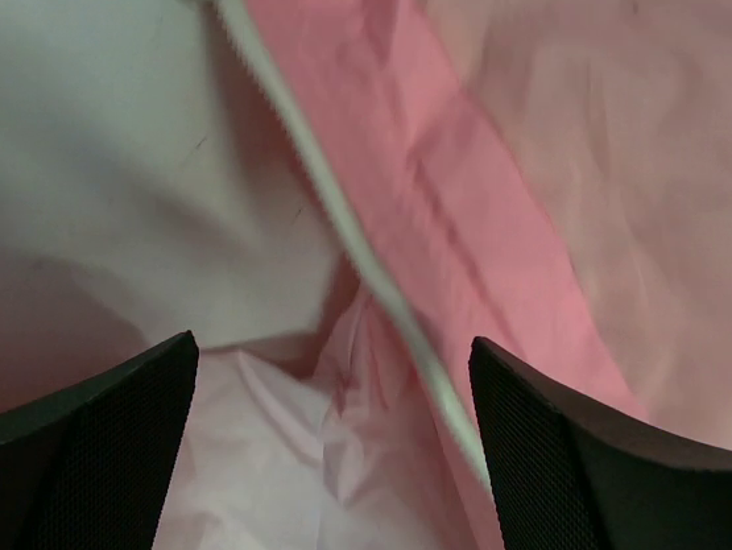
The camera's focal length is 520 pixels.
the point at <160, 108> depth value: 17.0 cm
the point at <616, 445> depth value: 7.3 cm
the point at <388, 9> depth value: 20.6 cm
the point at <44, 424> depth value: 7.9 cm
